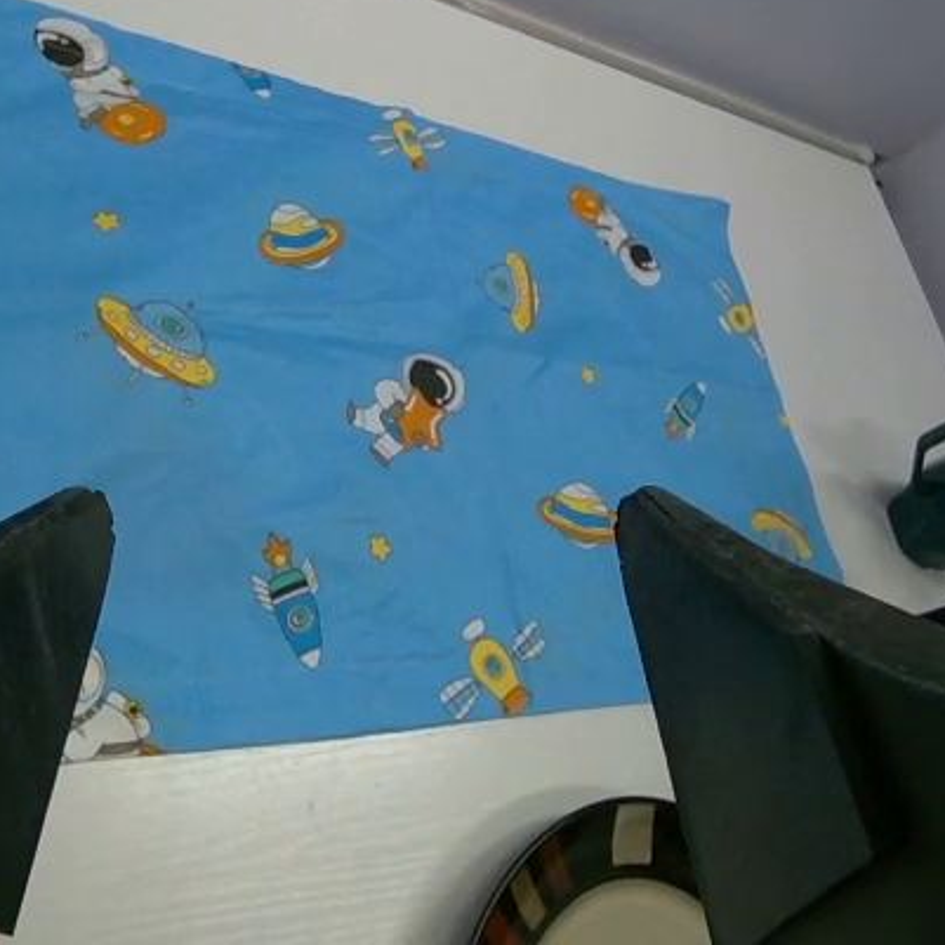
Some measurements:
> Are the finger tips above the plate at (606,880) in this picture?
yes
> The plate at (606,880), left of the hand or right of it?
right
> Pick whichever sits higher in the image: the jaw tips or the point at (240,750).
the jaw tips
